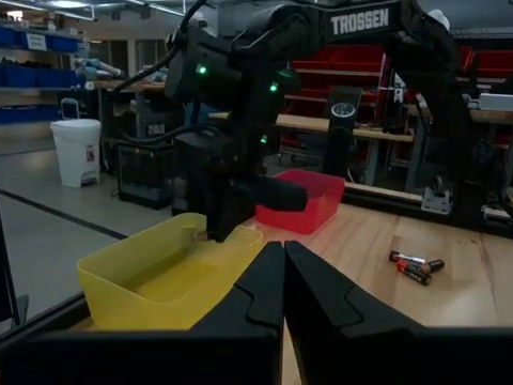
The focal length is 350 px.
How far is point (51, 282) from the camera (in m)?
1.815
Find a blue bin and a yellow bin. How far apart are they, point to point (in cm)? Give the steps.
Blue bin: at (18, 75), depth: about 444.4 cm
Yellow bin: at (156, 279), depth: about 43.1 cm
Offset in the image plane: about 335.0 cm
Depth offset = 444.4 - 43.1 = 401.3 cm
Total distance = sqrt(offset in the image plane^2 + depth offset^2) = sqrt(335.0^2 + 401.3^2) = 522.7 cm
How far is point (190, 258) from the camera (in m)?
0.481
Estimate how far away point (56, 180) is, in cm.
351.6
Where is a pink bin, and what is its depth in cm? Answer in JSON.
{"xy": [315, 215], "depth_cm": 58.3}
